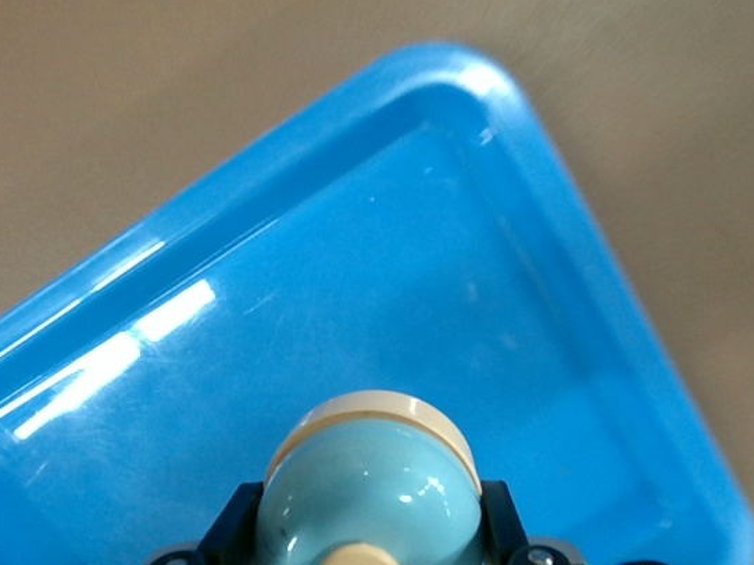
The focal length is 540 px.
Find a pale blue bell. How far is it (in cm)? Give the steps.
Pixel: (371, 507)
Endpoints: (257, 515), (481, 515)
Size in the image = 481 - 257 = 224 px
True size ~ 5.3 cm
Depth = focal length * true size / size in the image = 540 * 5.3 / 224 = 12.8 cm
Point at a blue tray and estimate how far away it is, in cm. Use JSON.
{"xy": [611, 392], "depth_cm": 23.0}
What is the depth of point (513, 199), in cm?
20.7
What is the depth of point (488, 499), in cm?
14.1
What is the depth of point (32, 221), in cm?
22.3
